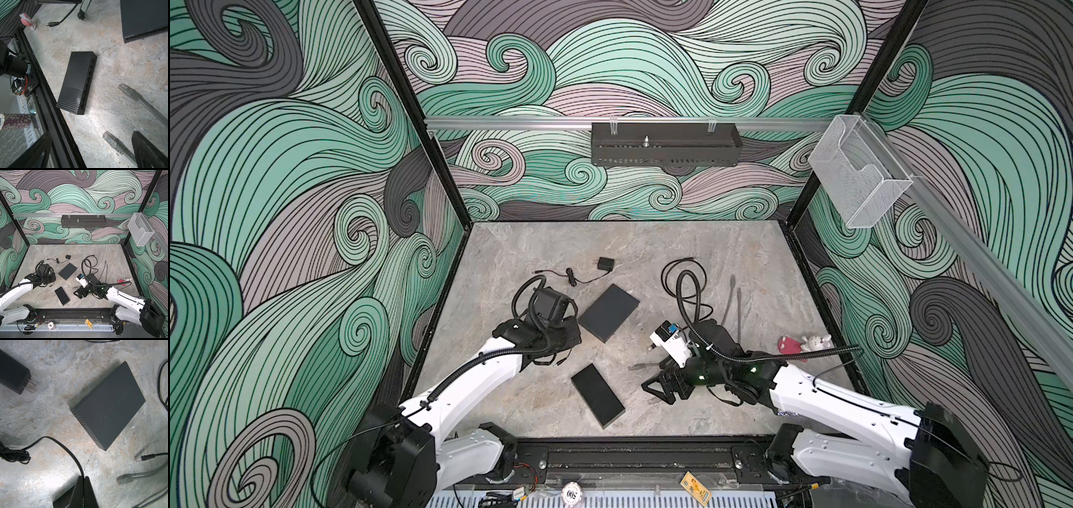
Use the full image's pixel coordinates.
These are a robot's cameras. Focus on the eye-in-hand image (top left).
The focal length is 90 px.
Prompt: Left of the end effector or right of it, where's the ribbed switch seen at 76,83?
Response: Left!

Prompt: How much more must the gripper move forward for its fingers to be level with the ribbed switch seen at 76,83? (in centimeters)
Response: The ribbed switch seen at 76,83: 13.6 centimeters.

